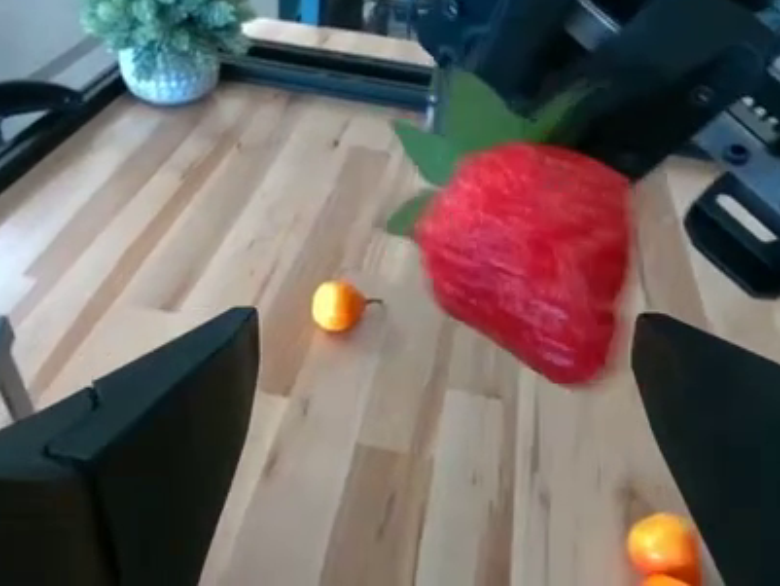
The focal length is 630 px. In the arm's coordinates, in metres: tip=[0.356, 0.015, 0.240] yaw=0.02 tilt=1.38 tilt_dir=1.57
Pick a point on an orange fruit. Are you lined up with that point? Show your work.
Orange fruit: at (341, 302)
Where the gripper would land if lowered straight down: (449, 349)
Error right in the picture ≈ -0.025 m
Error up in the picture ≈ 0.240 m
Picture right, in the arm's axes = (cos(yaw), sin(yaw)) = (cos(0.02), sin(0.02)) = (1.000, 0.020)
Picture up, in the arm's axes = (-sin(yaw), cos(yaw)) = (-0.020, 1.000)
Move = error right * picture right + error up * picture up = -0.025 * (1.000, 0.020) + 0.240 * (-0.020, 1.000) = (-0.030, 0.239) m
New position = tip + move = (0.356, 0.015) + (-0.030, 0.239) = (0.326, 0.254) m
Length of the move = sqrt((-0.030)^2 + 0.239^2) = 0.241 m
Lined up (within 0.02 m)? 0.241 >= 0.02, so no
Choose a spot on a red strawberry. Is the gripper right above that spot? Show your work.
Red strawberry: at (524, 226)
Where the gripper would land if lowered straight down: (449, 349)
Error right in the picture ≈ 0.003 m
Error up in the picture ≈ -0.014 m, ignoring height (the point only appears above the landing spot because of the viewpoint)
Picture right, in the arm's axes = (cos(yaw), sin(yaw)) = (cos(0.02), sin(0.02)) = (1.000, 0.020)
Picture up, in the arm's axes = (-sin(yaw), cos(yaw)) = (-0.020, 1.000)
Move = error right * picture right + error up * picture up = 0.003 * (1.000, 0.020) + (-0.014) * (-0.020, 1.000) = (0.003, -0.014) m
New position = tip + move = (0.356, 0.015) + (0.003, -0.014) = (0.359, 0.001) m
Length of the move = sqrt(0.003^2 + (-0.014)^2) = 0.014 m
Lined up (within 0.02 m)? 0.014 < 0.02, so yes
